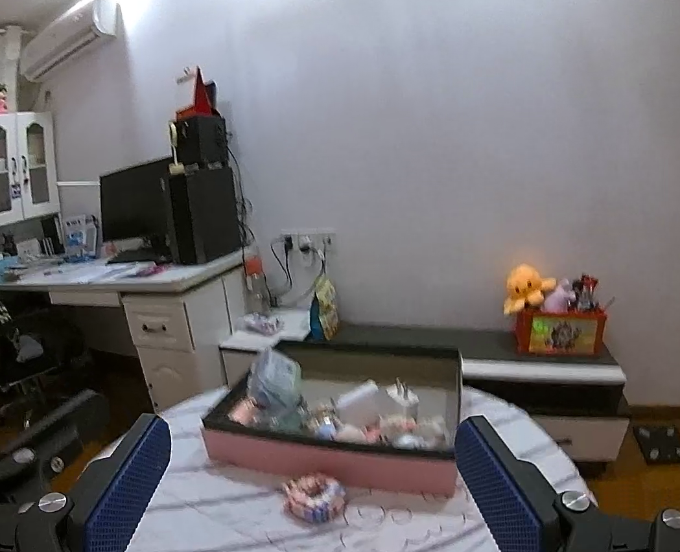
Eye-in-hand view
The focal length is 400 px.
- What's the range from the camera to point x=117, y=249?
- Its depth is about 193.8 centimeters.
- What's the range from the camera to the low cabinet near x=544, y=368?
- Its depth is about 115.8 centimeters.
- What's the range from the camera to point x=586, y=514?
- Its depth is about 6.6 centimeters.
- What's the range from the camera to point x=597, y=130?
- Its depth is about 119.5 centimeters.
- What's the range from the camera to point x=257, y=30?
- Its depth is about 147.2 centimeters.
